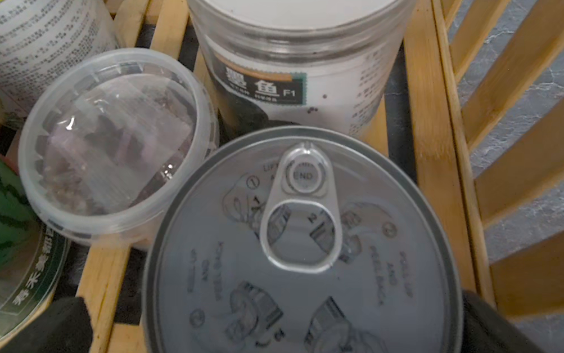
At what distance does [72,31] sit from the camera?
0.172 m

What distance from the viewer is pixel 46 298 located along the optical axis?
0.177 metres

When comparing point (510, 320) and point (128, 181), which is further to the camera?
point (510, 320)

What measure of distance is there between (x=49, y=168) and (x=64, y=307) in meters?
0.056

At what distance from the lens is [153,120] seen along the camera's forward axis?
0.138 m

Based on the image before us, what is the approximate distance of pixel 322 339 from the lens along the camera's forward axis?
0.311 ft

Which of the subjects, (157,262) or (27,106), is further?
(27,106)

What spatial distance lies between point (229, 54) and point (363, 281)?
0.075 meters

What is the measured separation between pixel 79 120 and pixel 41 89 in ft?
0.206

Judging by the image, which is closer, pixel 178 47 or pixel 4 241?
pixel 4 241

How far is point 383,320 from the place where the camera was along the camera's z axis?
9.6 cm

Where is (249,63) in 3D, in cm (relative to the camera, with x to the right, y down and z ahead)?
(-1.1, -3.5, 12.1)

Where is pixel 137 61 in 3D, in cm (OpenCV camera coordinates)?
(-5.7, -4.3, 14.2)

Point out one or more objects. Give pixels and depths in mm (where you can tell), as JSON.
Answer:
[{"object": "grey-topped can", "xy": [302, 281], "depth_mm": 99}, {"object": "small clear tub", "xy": [117, 142]}]

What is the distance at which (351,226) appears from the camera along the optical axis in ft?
0.340

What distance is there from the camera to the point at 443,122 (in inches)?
8.07

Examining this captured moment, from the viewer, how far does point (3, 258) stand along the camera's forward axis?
0.143 m
